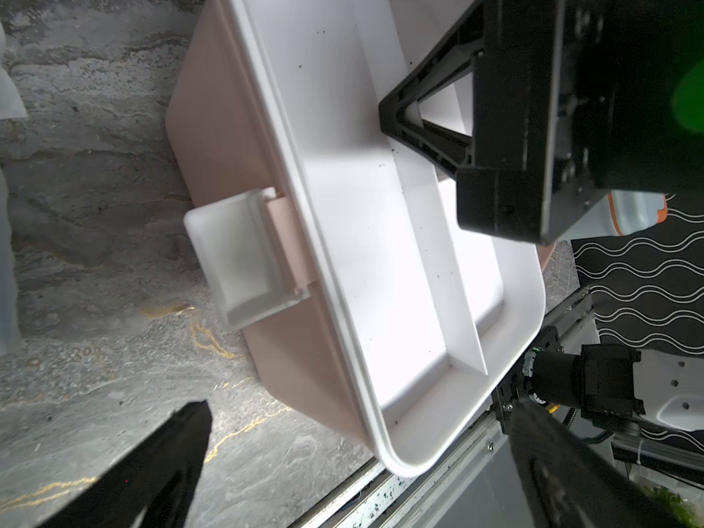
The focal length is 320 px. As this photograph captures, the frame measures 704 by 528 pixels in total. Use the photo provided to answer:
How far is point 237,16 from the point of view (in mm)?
96

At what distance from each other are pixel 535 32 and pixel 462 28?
0.052 meters

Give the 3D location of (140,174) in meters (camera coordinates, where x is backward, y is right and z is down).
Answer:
(-0.205, -0.135, -0.054)

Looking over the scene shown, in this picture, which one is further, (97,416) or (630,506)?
(97,416)

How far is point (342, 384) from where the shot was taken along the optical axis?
0.416 ft

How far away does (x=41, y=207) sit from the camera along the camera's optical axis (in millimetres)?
178

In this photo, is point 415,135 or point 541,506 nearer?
point 541,506

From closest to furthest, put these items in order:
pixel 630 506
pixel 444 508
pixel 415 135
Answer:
pixel 630 506 < pixel 415 135 < pixel 444 508

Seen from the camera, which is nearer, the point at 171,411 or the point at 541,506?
the point at 541,506

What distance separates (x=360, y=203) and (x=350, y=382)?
0.086 m

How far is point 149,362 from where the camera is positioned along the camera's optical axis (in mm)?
203

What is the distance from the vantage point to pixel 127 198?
0.200 m

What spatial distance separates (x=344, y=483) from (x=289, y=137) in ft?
0.906

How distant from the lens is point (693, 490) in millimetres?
562

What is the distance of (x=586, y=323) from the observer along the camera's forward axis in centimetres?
61.7

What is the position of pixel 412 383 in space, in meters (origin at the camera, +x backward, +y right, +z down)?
(-0.179, 0.034, 0.061)

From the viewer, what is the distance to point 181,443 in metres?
0.087

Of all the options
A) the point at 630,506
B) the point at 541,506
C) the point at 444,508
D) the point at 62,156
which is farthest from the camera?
the point at 444,508

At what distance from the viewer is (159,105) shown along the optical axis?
0.698ft

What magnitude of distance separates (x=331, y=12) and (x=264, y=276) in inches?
5.37

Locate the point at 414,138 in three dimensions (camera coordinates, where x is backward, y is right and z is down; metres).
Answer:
(-0.160, 0.033, -0.061)

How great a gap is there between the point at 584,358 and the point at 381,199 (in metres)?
0.383

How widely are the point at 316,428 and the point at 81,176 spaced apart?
8.95 inches
